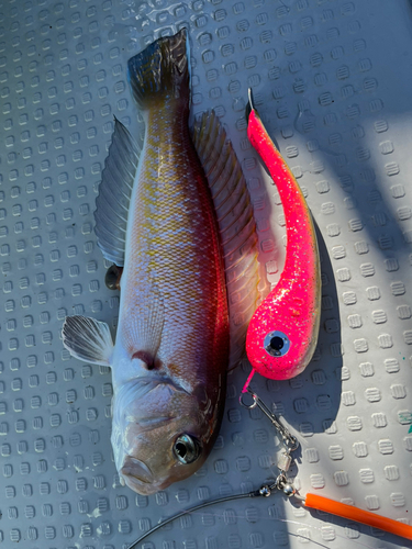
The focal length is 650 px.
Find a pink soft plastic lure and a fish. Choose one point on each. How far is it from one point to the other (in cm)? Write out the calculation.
Pink soft plastic lure: at (297, 282), depth ≈ 40.2 cm
Fish: at (170, 276), depth ≈ 41.0 cm
Offset in the image plane ≈ 7.9 cm
Depth offset = 41.0 - 40.2 = 0.8 cm
Straight-line distance = √(offset in the image plane² + depth offset²) = √(7.9² + 0.8²) = 7.9 cm
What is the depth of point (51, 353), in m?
0.467
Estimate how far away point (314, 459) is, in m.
0.416
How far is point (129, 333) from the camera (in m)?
0.415
